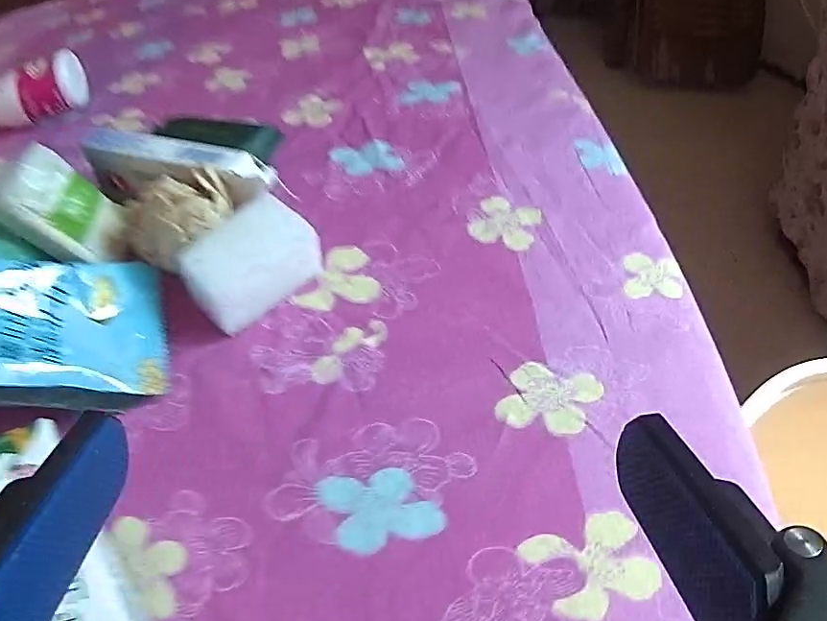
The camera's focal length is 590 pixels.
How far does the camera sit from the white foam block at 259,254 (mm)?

Close to 253 millimetres.

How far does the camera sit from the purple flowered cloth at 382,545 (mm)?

Close to 184 millimetres.

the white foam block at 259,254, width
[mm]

It's about 61 millimetres across.

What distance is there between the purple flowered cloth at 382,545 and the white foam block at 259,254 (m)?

Just about 0.131 metres.

